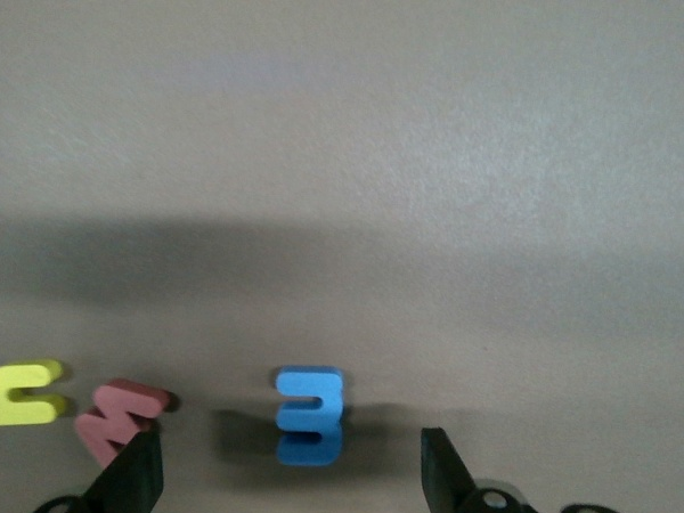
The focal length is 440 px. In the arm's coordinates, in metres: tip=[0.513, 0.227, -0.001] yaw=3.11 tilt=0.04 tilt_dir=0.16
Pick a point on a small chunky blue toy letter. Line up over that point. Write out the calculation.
Small chunky blue toy letter: at (312, 441)
Where the gripper would land: (292, 436)
Offset right in the image: about 0.008 m
Offset up in the image: about -0.003 m
Image right, in the arm's axes = (cos(yaw), sin(yaw)) = (cos(3.11), sin(3.11)) = (-1.000, 0.032)
Image up, in the arm's axes = (-sin(yaw), cos(yaw)) = (-0.032, -1.000)
Move = offset right * image right + offset up * image up = 0.008 * (-1.000, 0.032) + (-0.003) * (-0.032, -1.000) = (-0.008, 0.003) m
New position = tip + move = (0.513, 0.227) + (-0.008, 0.003) = (0.505, 0.230) m
Distance to move = sqrt((-0.008)^2 + 0.003^2) = 0.009 m
Already lined up (within 0.02 m)? 0.009 < 0.02, so yes
